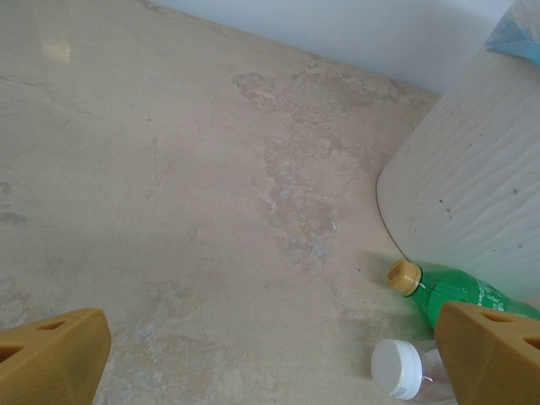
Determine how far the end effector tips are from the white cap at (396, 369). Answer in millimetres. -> approximately 191 mm
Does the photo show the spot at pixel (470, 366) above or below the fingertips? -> below
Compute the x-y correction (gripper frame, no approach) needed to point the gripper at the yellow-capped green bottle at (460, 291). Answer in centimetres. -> 17.0 cm to the right, then 12.7 cm down
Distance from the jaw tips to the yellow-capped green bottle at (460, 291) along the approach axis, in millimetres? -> approximately 156 mm
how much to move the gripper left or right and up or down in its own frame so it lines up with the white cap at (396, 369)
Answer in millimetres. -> 93 mm to the right, then 141 mm down
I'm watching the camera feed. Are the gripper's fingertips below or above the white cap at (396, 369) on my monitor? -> above
